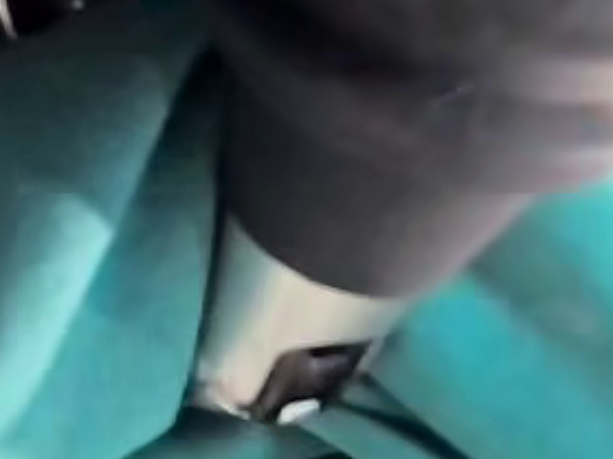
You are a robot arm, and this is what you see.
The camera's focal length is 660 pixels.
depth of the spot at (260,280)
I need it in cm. Maybe 7.9cm.
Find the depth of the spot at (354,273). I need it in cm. 7.8cm, roughly.
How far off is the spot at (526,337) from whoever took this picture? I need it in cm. Looks like 7.7cm.
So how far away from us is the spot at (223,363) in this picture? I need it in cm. Approximately 8.2cm.
